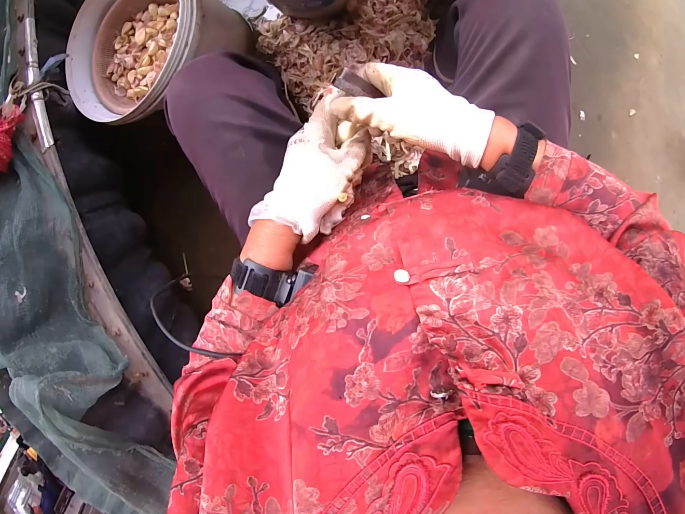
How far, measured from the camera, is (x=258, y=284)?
0.938 ft

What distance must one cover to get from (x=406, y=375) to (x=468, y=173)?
7.91 inches

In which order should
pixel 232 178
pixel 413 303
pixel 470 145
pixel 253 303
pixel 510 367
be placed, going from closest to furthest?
pixel 510 367
pixel 413 303
pixel 470 145
pixel 253 303
pixel 232 178

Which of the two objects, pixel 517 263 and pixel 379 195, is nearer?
pixel 517 263

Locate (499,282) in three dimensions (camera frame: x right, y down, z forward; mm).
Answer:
(97, 17, 182)

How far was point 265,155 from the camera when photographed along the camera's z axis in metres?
0.33

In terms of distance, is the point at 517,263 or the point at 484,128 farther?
the point at 484,128

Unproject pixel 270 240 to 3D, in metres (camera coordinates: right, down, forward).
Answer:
(-0.065, -0.015, 0.283)

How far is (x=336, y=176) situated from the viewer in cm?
28.4

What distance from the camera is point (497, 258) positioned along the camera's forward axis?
0.635ft

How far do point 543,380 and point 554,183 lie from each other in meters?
0.16

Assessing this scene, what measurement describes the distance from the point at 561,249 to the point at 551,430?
5.07 inches

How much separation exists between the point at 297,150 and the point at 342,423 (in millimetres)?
231

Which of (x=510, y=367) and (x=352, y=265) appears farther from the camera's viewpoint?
(x=352, y=265)

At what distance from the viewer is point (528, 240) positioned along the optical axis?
200mm

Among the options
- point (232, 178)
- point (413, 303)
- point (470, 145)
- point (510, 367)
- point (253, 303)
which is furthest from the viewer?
point (232, 178)

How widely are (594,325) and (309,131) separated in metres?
0.28

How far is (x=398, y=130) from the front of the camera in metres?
0.25

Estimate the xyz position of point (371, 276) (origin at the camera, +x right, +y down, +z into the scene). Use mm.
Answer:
(20, 13, 219)

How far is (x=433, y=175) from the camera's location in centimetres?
32.8

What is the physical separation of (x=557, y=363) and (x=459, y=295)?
0.08 m

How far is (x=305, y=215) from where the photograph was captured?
28.1cm

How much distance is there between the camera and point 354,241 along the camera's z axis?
0.24 m
